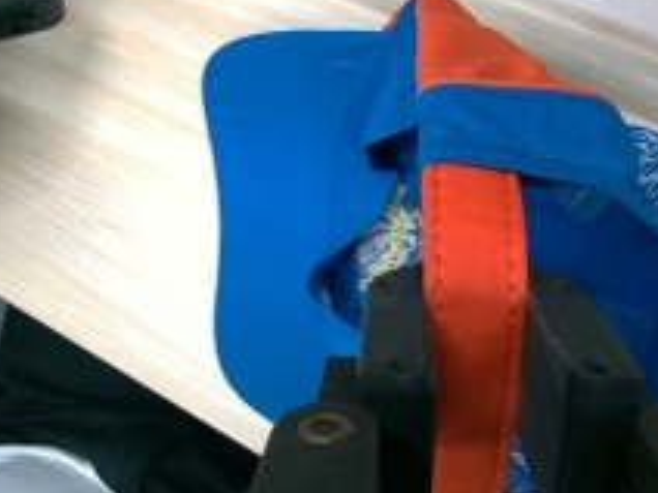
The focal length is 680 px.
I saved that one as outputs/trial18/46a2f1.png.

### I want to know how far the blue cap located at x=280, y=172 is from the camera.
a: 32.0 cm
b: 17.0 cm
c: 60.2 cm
a

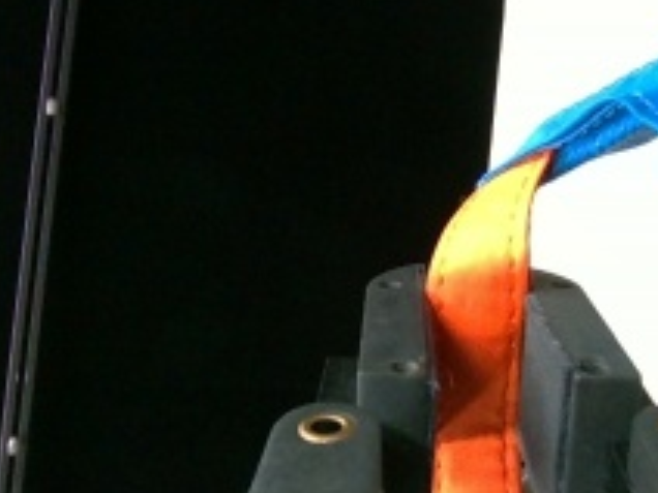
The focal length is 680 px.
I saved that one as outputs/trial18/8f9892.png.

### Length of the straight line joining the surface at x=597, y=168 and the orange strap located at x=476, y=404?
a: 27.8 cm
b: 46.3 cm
b

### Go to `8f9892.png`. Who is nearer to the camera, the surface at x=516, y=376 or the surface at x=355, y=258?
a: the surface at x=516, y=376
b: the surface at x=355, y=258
a

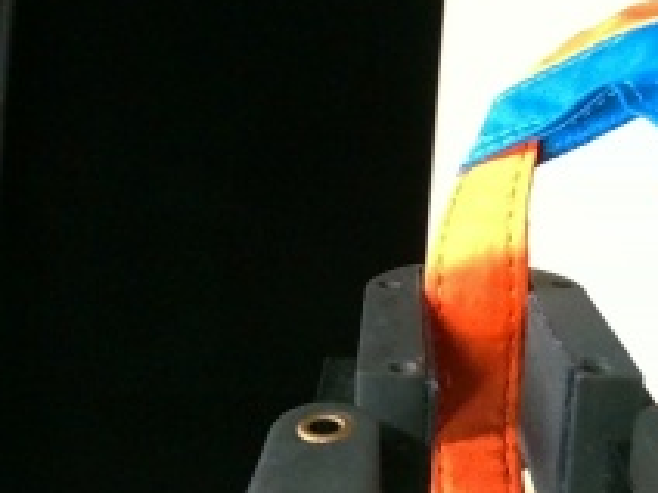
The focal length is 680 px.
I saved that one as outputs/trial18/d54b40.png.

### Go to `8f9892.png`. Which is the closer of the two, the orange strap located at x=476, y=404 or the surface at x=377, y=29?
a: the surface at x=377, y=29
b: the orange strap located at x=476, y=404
b

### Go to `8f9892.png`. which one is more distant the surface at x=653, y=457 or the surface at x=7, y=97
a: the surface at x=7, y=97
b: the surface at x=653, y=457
a

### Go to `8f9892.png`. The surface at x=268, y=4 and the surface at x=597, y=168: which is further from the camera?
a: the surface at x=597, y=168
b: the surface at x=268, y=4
b

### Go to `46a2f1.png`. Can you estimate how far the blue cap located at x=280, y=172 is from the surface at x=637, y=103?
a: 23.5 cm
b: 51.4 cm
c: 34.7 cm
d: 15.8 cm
d

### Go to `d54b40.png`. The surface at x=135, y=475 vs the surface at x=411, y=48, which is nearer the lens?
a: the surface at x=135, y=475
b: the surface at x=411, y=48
a

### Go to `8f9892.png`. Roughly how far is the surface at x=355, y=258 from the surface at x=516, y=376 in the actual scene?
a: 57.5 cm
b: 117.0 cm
b

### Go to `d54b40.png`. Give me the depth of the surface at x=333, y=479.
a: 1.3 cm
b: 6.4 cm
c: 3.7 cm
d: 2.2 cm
b

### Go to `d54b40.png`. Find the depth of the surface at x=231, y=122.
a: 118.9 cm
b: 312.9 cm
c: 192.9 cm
a

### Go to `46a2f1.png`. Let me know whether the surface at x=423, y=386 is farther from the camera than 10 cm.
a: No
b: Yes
a

